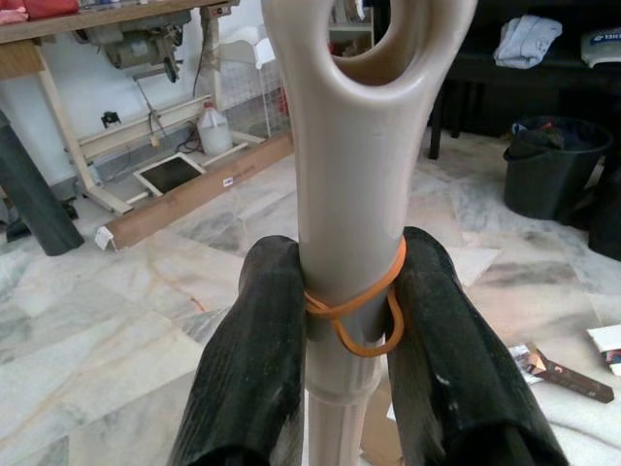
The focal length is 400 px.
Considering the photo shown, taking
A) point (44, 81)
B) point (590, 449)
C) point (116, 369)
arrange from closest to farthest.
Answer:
point (590, 449) → point (116, 369) → point (44, 81)

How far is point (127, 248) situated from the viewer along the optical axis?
4.619 feet

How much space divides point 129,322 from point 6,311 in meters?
0.42

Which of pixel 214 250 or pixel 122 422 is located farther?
pixel 214 250

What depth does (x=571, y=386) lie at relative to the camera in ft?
2.74

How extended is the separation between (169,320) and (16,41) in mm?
892

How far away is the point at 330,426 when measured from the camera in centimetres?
10.9

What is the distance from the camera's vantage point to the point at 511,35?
1364mm

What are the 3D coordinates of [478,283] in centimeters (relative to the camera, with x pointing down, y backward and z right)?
(15.1, -113.2, 46.9)

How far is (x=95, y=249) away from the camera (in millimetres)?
1425

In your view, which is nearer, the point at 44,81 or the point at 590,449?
the point at 590,449

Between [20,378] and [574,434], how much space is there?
128.6 centimetres

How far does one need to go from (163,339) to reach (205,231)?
483mm

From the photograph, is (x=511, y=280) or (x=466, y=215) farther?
(x=466, y=215)

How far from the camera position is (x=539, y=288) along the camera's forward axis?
43.26 inches

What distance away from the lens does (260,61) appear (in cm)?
171.7

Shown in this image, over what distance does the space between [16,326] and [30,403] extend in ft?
1.00

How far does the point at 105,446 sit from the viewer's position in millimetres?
855

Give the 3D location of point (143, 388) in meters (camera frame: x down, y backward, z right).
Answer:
(0.381, -0.952, -0.415)

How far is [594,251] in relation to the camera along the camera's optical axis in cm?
120.3

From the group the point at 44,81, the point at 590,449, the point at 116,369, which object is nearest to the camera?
the point at 590,449

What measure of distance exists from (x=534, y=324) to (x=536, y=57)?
0.88 metres

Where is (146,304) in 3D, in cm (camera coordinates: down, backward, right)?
(21.8, -117.5, -50.2)
